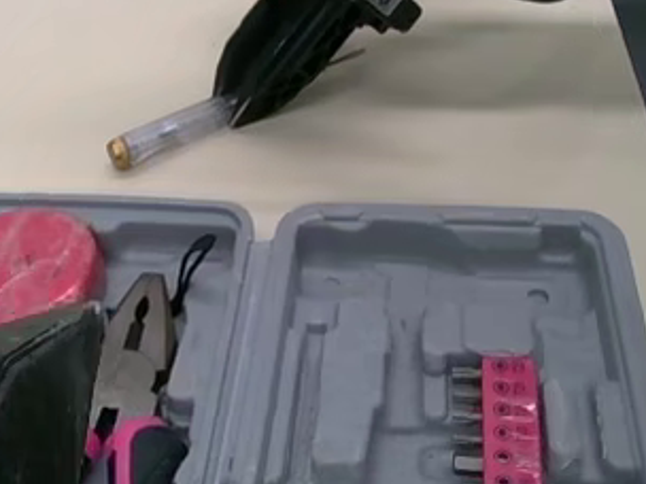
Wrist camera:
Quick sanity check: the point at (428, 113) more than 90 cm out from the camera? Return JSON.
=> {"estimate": false}
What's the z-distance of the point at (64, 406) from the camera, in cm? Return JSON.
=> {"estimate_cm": 8.6}
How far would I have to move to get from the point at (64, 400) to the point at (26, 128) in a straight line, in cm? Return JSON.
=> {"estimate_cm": 30.8}
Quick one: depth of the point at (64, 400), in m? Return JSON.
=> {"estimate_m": 0.086}
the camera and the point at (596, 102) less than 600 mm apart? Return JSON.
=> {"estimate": true}
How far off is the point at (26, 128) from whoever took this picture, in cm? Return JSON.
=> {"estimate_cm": 36.8}
